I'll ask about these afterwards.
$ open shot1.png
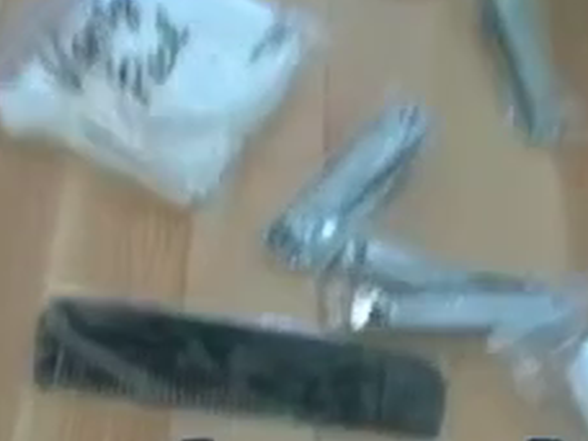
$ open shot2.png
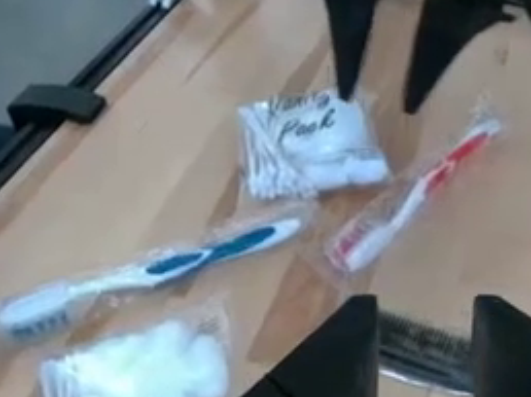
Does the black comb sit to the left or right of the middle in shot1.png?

left

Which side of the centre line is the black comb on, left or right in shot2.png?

right

